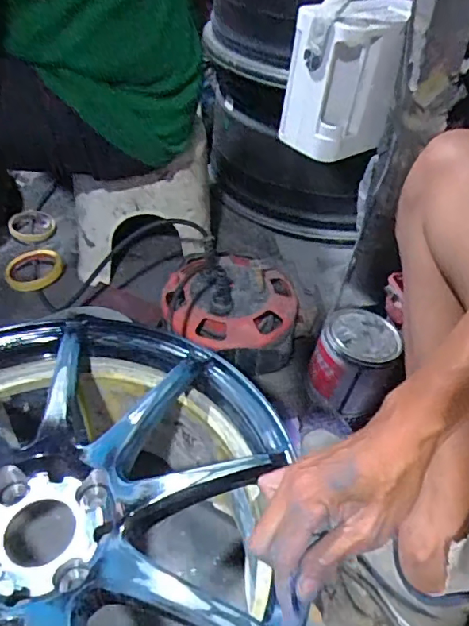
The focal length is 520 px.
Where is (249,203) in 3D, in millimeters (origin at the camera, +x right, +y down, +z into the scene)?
(30, -217, 1028)

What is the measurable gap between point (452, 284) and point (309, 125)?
10.89 inches

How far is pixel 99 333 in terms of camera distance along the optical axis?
54.8 centimetres

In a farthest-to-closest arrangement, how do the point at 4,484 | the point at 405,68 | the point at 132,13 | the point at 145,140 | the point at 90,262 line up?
the point at 90,262
the point at 145,140
the point at 405,68
the point at 132,13
the point at 4,484

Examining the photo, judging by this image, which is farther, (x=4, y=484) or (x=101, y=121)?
(x=101, y=121)

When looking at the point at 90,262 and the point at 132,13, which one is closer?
the point at 132,13

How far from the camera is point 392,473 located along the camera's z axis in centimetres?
34.7

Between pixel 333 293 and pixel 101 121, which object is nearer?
pixel 101 121

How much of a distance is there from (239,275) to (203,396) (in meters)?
0.294

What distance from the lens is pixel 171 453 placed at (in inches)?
24.53

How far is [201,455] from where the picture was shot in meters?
0.589

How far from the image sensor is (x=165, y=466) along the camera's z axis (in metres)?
0.645

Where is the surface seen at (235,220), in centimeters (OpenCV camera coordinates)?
(0.2, -18.3, 102.6)

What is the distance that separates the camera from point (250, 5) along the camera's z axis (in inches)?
31.23

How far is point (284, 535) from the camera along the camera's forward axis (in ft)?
1.151

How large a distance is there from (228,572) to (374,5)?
65.8 cm

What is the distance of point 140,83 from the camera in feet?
2.025

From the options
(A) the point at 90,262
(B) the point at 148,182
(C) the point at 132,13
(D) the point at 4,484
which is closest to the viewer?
(D) the point at 4,484

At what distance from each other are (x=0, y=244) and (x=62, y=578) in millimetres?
635

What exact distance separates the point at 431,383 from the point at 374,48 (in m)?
0.403

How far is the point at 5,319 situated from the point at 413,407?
0.656 m

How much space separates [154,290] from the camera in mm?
851

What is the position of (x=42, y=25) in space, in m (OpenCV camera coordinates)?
(-0.200, -0.299, 0.536)
